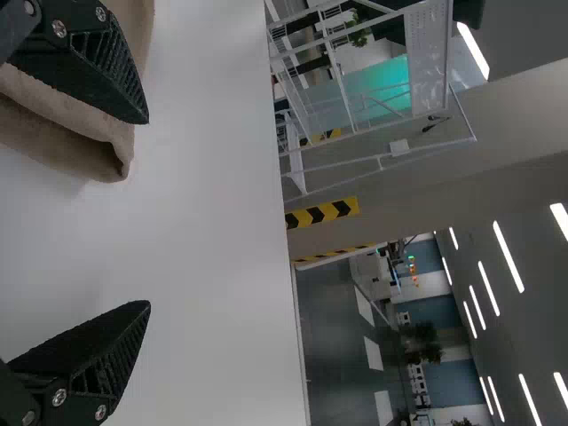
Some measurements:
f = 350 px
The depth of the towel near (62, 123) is 0.2 m.
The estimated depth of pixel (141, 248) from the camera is 0.3 m.
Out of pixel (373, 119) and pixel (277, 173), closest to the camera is pixel (277, 173).
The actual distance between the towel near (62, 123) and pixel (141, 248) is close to 0.1 m.
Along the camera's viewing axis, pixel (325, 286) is 4.4 m out.
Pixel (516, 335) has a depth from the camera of 6.5 m.
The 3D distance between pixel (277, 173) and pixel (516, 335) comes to 7.7 m.
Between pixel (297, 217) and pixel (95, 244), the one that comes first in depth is pixel (95, 244).
